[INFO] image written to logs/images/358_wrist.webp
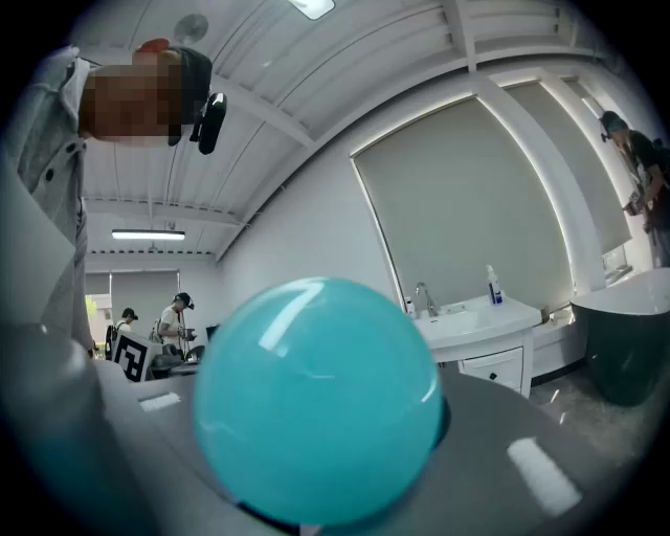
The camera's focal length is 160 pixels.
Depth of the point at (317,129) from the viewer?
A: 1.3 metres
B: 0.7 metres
A
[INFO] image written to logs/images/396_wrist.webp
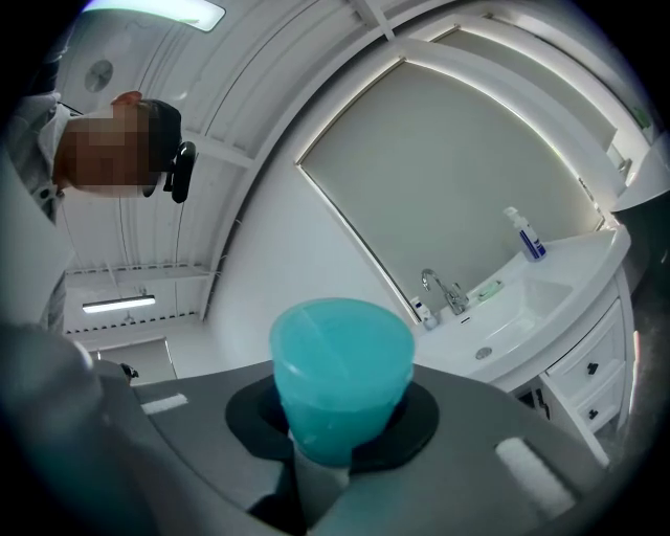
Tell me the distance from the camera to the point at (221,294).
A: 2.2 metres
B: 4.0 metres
A
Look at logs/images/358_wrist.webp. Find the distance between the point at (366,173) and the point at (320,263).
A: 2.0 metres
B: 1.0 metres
B
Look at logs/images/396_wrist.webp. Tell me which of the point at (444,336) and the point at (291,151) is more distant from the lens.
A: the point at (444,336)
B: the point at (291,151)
B
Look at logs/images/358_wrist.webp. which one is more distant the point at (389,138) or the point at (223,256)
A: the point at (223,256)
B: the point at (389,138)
A
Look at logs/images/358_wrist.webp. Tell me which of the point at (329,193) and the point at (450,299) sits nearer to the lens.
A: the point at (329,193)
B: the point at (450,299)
B
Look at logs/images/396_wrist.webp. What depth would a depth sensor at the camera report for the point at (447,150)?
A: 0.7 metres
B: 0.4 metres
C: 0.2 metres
A
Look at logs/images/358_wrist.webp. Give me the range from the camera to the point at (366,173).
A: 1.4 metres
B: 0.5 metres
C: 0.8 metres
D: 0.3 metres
A
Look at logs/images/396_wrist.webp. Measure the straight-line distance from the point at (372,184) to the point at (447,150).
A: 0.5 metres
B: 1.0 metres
A
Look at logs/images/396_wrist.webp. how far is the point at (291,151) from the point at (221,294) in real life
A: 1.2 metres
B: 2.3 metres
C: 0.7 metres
B
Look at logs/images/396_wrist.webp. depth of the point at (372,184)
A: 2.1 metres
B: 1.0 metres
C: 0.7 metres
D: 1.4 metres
B
